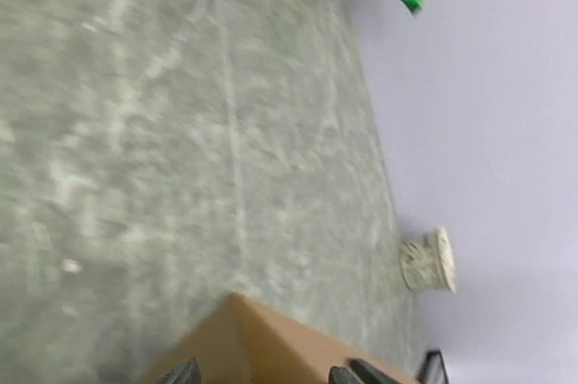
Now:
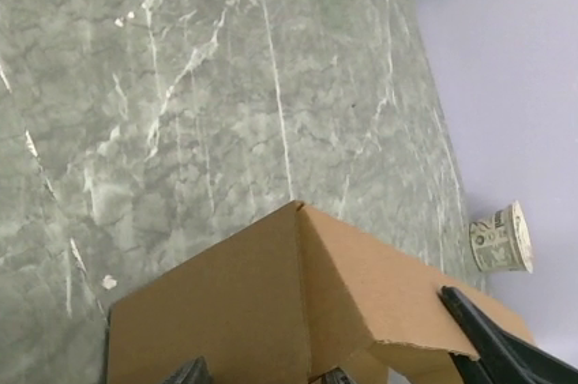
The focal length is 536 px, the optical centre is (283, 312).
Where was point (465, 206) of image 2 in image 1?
[396, 227]
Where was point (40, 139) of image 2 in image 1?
[12, 127]
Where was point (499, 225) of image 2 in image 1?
[427, 246]
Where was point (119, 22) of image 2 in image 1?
[88, 25]
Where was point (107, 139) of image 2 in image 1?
[73, 133]
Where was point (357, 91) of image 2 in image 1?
[302, 112]
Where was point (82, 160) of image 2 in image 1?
[49, 149]
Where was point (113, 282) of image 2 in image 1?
[74, 266]
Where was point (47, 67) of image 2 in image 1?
[22, 60]
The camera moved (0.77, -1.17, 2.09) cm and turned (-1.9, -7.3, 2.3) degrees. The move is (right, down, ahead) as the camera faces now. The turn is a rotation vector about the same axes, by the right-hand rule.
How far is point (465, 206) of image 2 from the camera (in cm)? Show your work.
In image 1: (396, 227)
Lens distortion: small
Without the rotation = (396, 227) rotated by (1.9, 7.3, -2.3) degrees = (467, 199)
Parallax in y = 199 − 206 = -7 px, too small to triangulate
Estimated depth ≈ 67.5 cm
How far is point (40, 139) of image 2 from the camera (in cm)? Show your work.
In image 1: (12, 127)
Lens distortion: small
Without the rotation = (12, 127) rotated by (1.9, 7.3, -2.3) degrees = (83, 127)
Parallax in x = 83 − 40 = 43 px
Pixels from centre = 83 − 283 = -200 px
Depth = (focal length × move right − pixels from centre × move ahead) ÷ parallax = (536 × 0.77 − (-200) × 2.09) ÷ 43 = (412.72 − (-418)) ÷ 43 = 830.72 ÷ 43 = 19.3 cm
